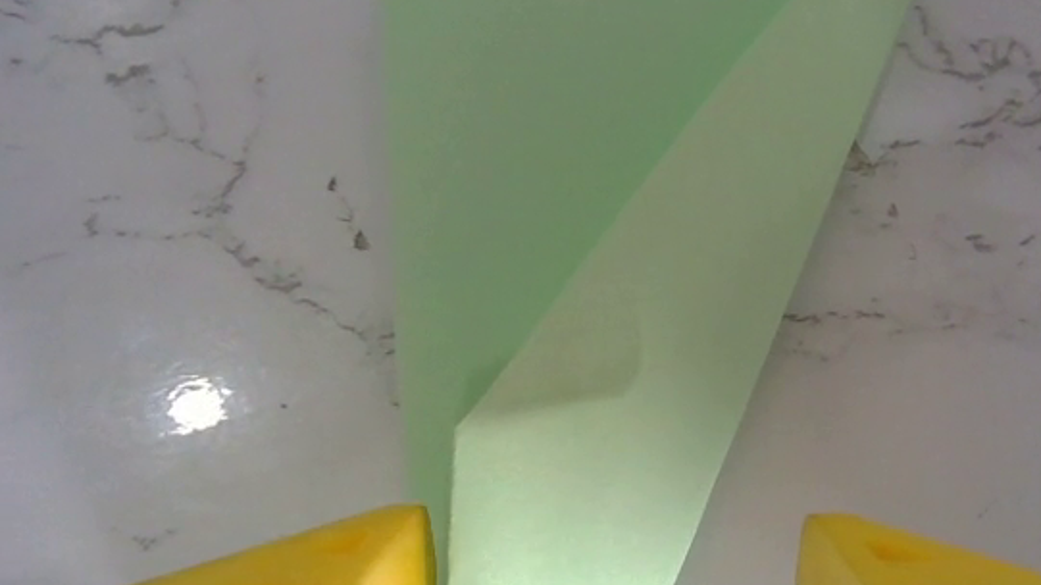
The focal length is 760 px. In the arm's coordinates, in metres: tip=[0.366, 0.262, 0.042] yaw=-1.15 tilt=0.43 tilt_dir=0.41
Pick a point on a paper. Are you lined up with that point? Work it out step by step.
Paper: pixel (626, 108)
Where the gripper would land: (620, 488)
Offset right in the image ≈ 0.001 m
Offset up in the image ≈ 0.060 m
Image right, in the arm's axes = (cos(yaw), sin(yaw)) = (cos(-1.15), sin(-1.15)) = (0.408, -0.913)
Image up, in the arm's axes = (-sin(yaw), cos(yaw)) = (0.913, 0.408)
Move = offset right × image right + offset up × image up = 0.001 × (0.408, -0.913) + 0.060 × (0.913, 0.408) = (0.055, 0.024) m
Goal = tip + move = (0.366, 0.262) + (0.055, 0.024) = (0.421, 0.286) m
Distance to move = √(0.055² + 0.024²) = 0.060 m
Lined up (within 0.02 m)? 0.060 ≥ 0.02, so no
